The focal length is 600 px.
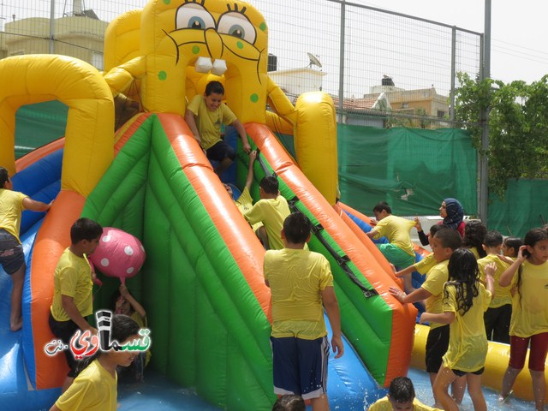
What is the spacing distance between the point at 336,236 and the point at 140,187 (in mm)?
1825

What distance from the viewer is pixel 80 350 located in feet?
11.9

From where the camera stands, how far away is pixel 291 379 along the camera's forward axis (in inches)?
145

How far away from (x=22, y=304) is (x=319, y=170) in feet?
10.4

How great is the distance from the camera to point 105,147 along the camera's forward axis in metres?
5.37

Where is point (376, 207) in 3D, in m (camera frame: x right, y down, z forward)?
(1.31, 0.03, 7.75)

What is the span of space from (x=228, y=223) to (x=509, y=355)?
258 cm

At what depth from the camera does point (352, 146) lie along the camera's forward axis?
31.8ft

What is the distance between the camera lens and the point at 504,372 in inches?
201

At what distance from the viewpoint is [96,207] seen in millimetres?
5152

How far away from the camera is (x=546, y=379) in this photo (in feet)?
15.7

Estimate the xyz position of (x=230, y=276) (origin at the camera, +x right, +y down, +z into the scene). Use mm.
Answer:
(-308, 509, 4305)

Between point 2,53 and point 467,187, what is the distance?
8.39 m

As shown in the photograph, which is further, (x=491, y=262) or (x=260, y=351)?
(x=491, y=262)

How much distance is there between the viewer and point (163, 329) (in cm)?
514

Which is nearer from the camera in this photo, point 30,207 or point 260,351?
point 260,351

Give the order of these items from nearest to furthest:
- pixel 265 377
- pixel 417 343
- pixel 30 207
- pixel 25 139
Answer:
pixel 265 377 < pixel 30 207 < pixel 417 343 < pixel 25 139

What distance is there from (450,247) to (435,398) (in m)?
1.03

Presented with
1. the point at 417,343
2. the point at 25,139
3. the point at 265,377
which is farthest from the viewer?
the point at 25,139

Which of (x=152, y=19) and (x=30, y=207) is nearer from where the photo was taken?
(x=30, y=207)

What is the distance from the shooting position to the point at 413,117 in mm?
10445

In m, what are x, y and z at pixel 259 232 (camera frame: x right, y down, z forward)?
(-0.13, 0.24, 5.27)

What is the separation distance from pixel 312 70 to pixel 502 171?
16.7ft
